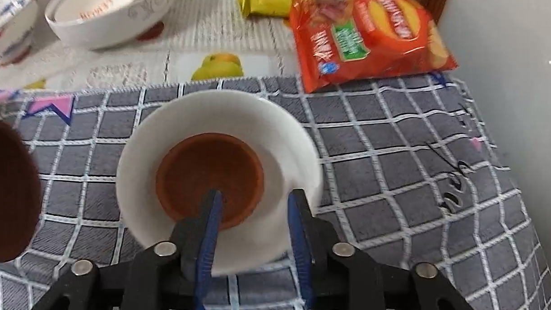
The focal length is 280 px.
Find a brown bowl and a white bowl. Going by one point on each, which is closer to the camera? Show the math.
Brown bowl: at (207, 162), depth ≈ 18.8 cm
White bowl: at (107, 5), depth ≈ 37.0 cm
Compare the depths: 18.8 < 37.0
Closer to the camera: brown bowl
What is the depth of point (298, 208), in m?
0.100
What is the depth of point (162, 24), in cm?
35.5
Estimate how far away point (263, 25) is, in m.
0.350
